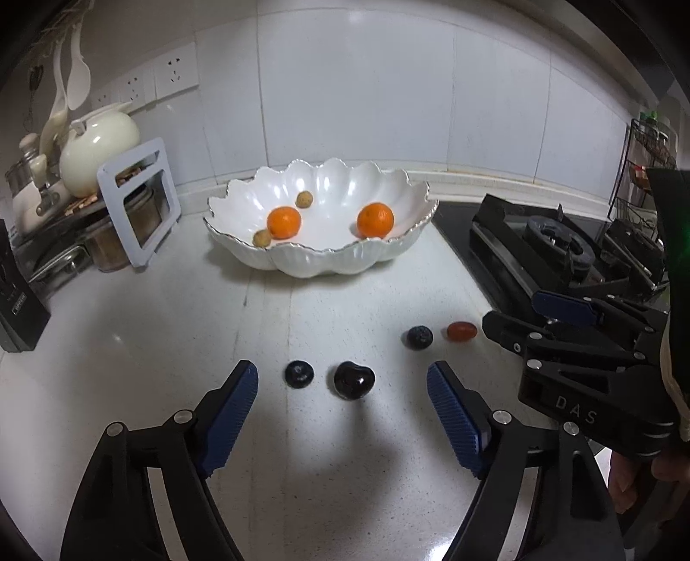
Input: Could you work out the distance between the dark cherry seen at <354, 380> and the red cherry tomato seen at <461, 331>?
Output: 10.8 cm
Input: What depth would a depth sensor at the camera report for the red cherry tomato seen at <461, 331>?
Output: 21.4 cm
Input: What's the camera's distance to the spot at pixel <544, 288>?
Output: 22.3 cm
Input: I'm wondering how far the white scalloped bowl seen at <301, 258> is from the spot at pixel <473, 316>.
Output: 17.5 cm
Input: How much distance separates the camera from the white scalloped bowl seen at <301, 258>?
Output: 21.9 cm
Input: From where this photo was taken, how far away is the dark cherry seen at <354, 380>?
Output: 17.4 cm
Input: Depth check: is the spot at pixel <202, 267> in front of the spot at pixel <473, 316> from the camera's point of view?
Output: no
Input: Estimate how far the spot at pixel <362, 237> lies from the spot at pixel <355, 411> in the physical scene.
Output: 22.3 cm
